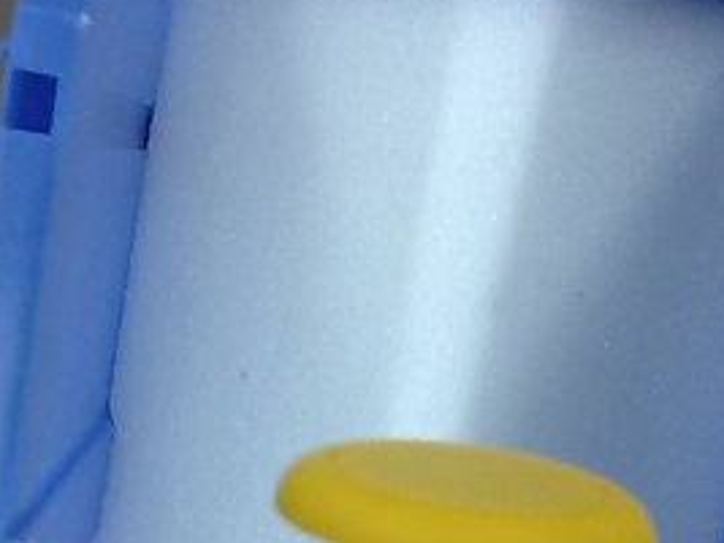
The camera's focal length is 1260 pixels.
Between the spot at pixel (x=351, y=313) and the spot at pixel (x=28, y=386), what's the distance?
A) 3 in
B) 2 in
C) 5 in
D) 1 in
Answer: C)
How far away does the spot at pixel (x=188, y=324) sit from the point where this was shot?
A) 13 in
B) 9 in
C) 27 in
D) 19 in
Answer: A)
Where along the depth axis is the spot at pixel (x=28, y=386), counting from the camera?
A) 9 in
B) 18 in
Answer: A)
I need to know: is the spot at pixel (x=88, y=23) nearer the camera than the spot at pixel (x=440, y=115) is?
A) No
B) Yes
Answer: B)
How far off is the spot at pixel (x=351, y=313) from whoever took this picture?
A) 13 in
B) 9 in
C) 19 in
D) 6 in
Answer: A)
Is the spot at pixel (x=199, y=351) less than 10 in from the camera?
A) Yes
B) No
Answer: B)
